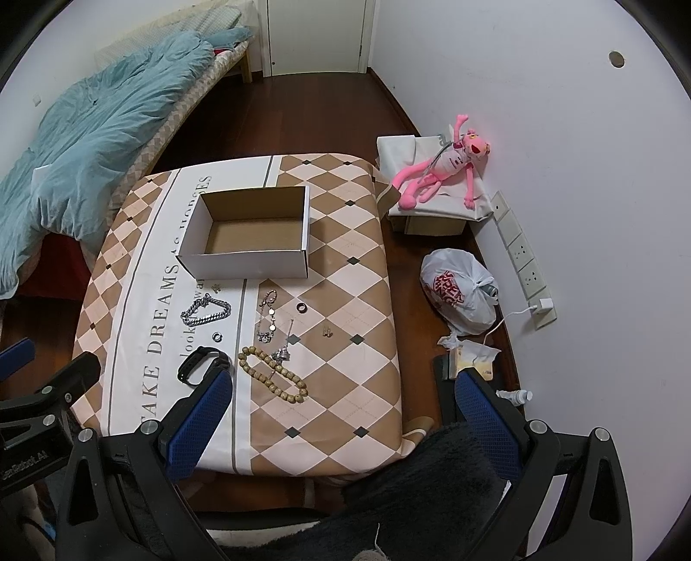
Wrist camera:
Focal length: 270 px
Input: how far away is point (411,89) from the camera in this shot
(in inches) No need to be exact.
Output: ~45 inches
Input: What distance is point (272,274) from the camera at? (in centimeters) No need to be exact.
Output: ~37 centimeters
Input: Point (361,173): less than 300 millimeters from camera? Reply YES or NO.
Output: NO
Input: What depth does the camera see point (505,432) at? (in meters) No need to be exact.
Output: ~0.06 meters
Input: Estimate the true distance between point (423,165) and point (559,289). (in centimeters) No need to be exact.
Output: ~63 centimeters
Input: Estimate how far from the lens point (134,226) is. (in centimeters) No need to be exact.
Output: ~41 centimeters
